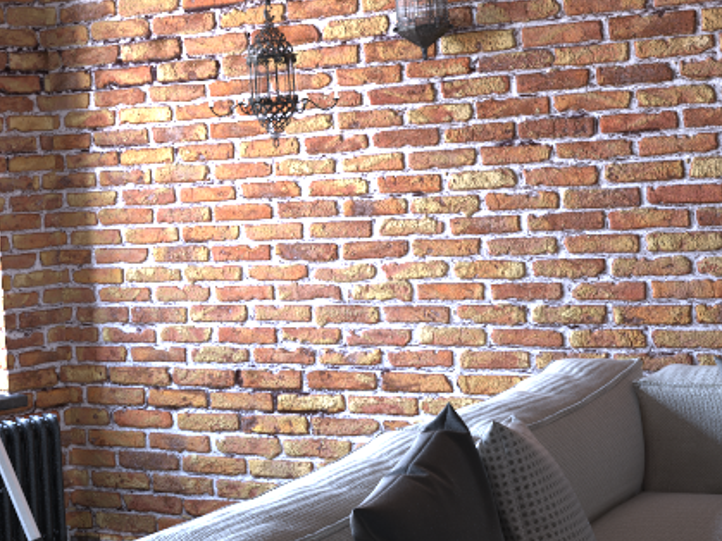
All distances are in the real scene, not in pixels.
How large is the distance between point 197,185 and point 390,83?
0.78m

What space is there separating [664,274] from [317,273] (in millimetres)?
1096

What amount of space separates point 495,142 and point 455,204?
0.22 m

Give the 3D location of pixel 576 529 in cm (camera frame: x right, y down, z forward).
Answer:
(39, 47, 285)

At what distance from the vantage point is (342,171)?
4.70 m

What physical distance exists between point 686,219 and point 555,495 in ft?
5.18

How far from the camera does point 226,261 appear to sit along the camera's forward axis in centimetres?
493

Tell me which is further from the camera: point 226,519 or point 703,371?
point 703,371

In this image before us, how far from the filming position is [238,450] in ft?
16.3

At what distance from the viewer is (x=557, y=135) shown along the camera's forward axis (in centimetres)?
437

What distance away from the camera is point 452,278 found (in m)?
4.57

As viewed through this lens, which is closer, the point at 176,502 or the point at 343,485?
the point at 343,485

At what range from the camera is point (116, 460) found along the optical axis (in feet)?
17.1

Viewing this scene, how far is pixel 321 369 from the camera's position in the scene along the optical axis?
4.80 meters

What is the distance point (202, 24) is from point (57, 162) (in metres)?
0.76

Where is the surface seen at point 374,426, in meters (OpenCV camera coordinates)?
(0.04, 0.48, 4.73)

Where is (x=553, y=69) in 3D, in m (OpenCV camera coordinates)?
(0.55, -0.57, 4.35)

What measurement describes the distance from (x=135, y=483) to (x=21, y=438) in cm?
46

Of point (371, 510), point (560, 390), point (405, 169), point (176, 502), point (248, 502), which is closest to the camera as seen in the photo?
point (371, 510)

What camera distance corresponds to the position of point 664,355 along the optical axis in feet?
14.1

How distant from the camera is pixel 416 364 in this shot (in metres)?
4.64

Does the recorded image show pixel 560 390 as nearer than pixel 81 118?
Yes

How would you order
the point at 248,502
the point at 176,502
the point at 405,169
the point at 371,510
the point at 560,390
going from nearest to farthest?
the point at 371,510, the point at 248,502, the point at 560,390, the point at 405,169, the point at 176,502
